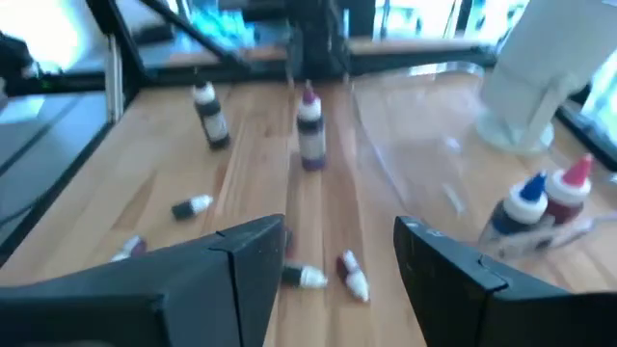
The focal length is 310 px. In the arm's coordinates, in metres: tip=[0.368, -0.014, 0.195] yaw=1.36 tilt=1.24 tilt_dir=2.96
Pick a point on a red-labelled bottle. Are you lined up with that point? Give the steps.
Red-labelled bottle: pixel (569, 183)
Spot straight below the gripper: below the picture
Gap right in the picture ≈ 0.193 m
Gap up in the picture ≈ 0.121 m
Picture right, in the arm's axes = (cos(yaw), sin(yaw)) = (cos(1.36), sin(1.36)) = (0.209, 0.978)
Picture up, in the arm's axes = (-sin(yaw), cos(yaw)) = (-0.978, 0.209)
Move = gap right × picture right + gap up × picture up = 0.193 × (0.209, 0.978) + 0.121 × (-0.978, 0.209) = (-0.078, 0.214) m
Goal = tip + move = (0.368, -0.014) + (-0.078, 0.214) = (0.290, 0.200) m
Distance to move = √((-0.078)² + 0.214²) = 0.228 m
Lined up (within 0.02 m)? 0.228 ≥ 0.02, so no
